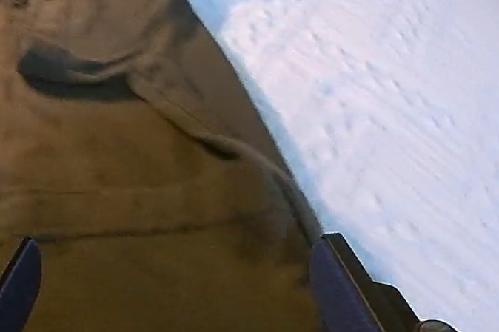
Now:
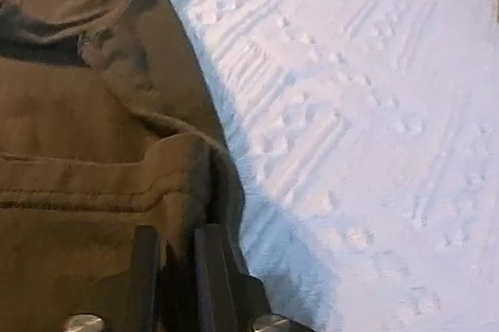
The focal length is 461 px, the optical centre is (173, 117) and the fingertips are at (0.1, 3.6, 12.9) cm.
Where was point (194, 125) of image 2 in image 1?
[252, 145]
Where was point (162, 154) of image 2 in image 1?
[229, 175]
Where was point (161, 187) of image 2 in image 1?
[233, 206]
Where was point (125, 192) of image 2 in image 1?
[199, 213]
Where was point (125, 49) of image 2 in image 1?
[176, 80]
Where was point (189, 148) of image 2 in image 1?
[254, 167]
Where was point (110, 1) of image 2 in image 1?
[152, 34]
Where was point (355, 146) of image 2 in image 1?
[393, 148]
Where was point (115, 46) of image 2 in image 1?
[165, 78]
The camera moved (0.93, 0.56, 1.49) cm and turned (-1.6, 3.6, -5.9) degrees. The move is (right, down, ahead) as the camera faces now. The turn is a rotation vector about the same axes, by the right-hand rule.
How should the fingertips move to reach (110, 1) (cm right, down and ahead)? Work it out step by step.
Match in image 1: (152, 34)
Lens distortion: too large to triangulate
Depth by eye ≈ 21.7 cm
Right of the camera ≈ -3.0 cm
Down from the camera ≈ -5.7 cm
Offset = (right, down, depth) - fingertips = (-3.0, -5.7, 21.7) - (0.1, 3.6, 12.9) = (-3.1, -9.3, 8.8) cm
Is that point where the fingertips would close? no
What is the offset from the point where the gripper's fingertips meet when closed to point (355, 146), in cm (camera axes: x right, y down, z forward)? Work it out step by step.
Match in image 1: (393, 148)
Lens distortion: too large to triangulate
Depth by eye ≈ 16.8 cm
Right of the camera ≈ 7.0 cm
Down from the camera ≈ 1.1 cm
Offset = (right, down, depth) - fingertips = (7.0, 1.1, 16.8) - (0.1, 3.6, 12.9) = (6.9, -2.5, 3.9) cm
Is that point where the fingertips would close? no
